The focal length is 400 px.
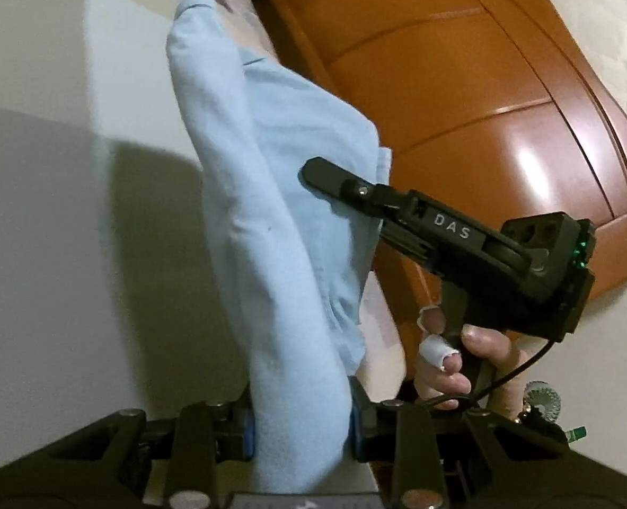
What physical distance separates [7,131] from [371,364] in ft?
1.392

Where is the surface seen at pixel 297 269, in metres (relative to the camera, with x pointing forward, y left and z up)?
(0.112, 0.004, -0.004)

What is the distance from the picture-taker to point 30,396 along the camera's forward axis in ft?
0.417

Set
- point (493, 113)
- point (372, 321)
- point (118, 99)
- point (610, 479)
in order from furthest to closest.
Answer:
point (493, 113), point (372, 321), point (118, 99), point (610, 479)

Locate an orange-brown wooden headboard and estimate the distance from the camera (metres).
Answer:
(495, 94), 0.638 metres

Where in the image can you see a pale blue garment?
[273, 211]

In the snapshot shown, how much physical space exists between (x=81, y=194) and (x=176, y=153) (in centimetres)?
11.0

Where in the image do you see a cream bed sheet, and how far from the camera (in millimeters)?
(19,253), 150 millimeters

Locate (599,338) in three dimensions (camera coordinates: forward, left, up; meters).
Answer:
(0.787, -0.716, -0.191)

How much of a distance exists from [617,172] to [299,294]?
2.468 ft

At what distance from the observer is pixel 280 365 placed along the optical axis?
105mm

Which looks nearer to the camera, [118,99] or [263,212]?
[263,212]

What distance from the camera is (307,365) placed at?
106mm

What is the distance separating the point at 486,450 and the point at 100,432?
0.085m

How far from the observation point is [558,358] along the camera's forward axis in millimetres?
815

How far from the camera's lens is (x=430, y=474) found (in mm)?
63

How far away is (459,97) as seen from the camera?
652 mm

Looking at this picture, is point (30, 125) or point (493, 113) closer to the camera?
point (30, 125)

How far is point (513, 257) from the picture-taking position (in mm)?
176

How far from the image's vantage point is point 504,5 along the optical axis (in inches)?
26.47
